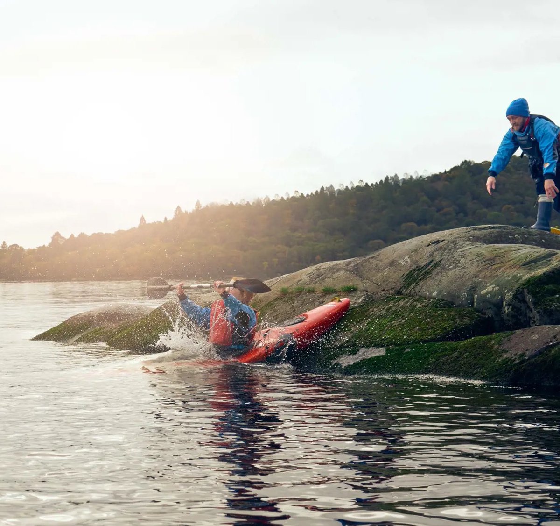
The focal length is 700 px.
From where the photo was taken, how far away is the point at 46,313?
30.9 m

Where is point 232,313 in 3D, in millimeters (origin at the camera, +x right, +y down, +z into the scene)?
(-889, 932, 13062)

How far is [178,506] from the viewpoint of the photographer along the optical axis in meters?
5.02

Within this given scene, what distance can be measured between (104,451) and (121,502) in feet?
5.33

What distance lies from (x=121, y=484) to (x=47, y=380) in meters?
6.53

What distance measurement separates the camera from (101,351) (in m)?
16.2

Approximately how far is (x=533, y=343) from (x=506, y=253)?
272 centimetres

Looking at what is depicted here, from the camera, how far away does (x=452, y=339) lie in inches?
464

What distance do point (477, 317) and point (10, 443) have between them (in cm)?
779

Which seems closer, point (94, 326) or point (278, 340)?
point (278, 340)

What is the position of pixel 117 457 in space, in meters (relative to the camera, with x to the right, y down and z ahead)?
(-1.48, 1.77, 6.43)

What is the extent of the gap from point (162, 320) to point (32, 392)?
22.8ft

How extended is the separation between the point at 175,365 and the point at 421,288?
15.7 feet

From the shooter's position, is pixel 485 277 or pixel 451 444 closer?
pixel 451 444

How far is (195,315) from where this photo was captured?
1390cm

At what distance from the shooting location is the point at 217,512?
4879 millimetres

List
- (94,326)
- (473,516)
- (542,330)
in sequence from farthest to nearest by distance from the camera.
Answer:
(94,326)
(542,330)
(473,516)

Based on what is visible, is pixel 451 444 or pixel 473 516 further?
pixel 451 444

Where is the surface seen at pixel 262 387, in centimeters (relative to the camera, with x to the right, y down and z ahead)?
(-27, 188, 1064)

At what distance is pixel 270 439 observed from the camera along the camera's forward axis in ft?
23.3

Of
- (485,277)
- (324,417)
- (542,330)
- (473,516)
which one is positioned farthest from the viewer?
(485,277)

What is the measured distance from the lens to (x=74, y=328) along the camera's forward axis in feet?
65.0

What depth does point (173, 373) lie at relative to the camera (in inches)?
476
